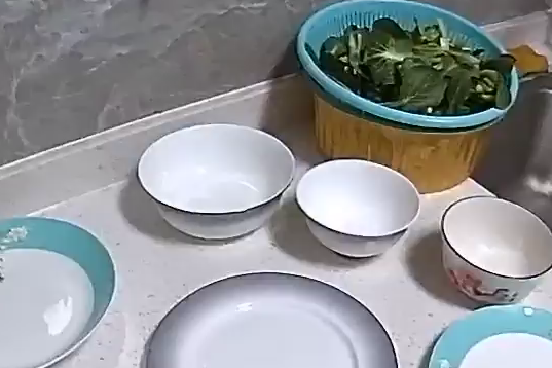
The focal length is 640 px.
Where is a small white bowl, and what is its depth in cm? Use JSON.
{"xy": [356, 208], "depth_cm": 63.7}
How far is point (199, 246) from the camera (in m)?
0.680
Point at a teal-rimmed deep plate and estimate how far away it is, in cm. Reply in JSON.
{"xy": [4, 310], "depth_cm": 60.4}
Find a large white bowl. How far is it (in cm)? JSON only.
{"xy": [217, 179], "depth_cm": 70.4}
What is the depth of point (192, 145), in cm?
69.4
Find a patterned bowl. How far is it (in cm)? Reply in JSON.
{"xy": [500, 251], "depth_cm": 59.9}
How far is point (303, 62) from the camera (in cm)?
64.6
